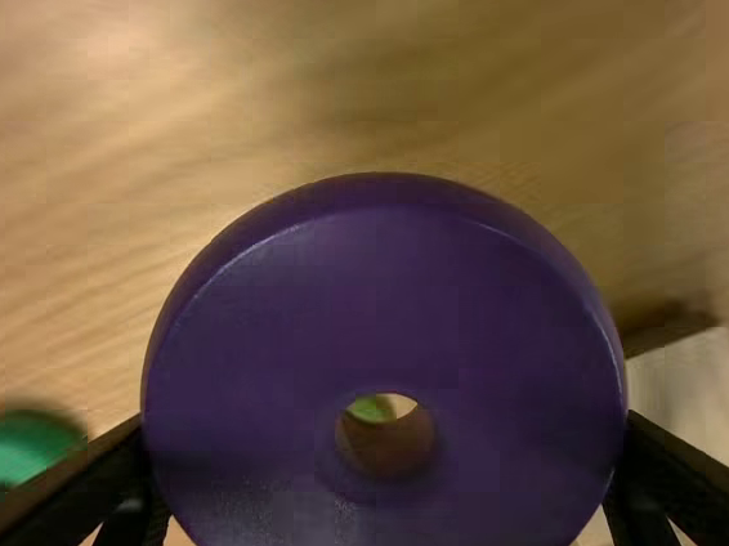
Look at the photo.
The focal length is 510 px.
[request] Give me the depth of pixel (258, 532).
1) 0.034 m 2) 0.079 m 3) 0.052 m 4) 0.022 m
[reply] 2
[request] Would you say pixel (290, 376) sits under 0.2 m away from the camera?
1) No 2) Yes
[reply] 2
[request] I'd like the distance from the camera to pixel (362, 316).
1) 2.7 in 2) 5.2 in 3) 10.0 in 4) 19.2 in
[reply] 1
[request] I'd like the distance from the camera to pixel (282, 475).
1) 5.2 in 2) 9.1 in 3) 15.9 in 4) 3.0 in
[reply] 4
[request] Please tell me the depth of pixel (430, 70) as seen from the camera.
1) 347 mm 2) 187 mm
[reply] 2
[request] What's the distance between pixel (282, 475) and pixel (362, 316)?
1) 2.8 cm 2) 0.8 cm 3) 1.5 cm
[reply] 1
